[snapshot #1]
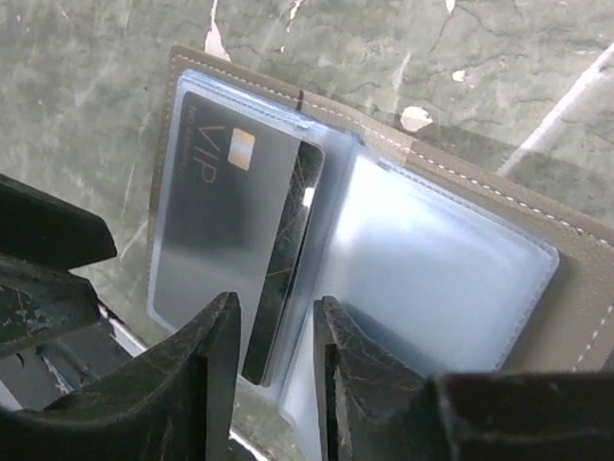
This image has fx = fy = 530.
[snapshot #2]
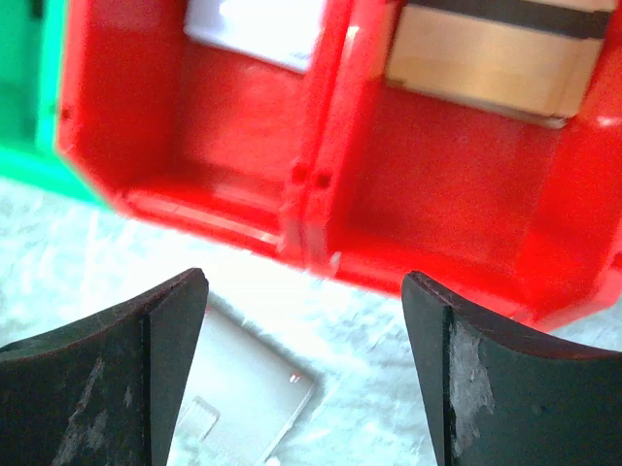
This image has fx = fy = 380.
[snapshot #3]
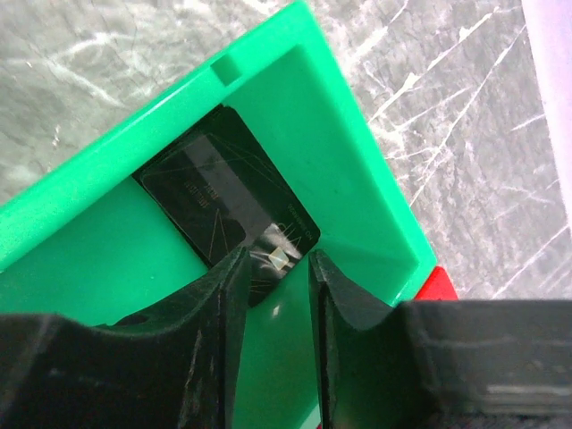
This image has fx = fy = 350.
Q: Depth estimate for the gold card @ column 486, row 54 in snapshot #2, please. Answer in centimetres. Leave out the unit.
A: 19.0
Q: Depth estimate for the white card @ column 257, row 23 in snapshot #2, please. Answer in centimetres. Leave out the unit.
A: 20.2
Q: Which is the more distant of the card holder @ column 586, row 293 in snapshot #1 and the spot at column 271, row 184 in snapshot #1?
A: spot at column 271, row 184 in snapshot #1
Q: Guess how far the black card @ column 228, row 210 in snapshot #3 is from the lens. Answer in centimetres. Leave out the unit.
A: 16.9
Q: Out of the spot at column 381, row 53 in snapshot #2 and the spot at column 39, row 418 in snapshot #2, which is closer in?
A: spot at column 39, row 418 in snapshot #2
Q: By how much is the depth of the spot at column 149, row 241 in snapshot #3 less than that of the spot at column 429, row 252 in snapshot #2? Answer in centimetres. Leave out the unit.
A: 5.7
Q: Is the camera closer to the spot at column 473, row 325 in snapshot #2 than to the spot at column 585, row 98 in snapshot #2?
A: yes
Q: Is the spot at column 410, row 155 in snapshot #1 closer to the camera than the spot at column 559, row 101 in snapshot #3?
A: yes
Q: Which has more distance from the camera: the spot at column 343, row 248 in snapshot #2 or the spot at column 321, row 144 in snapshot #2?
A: spot at column 343, row 248 in snapshot #2
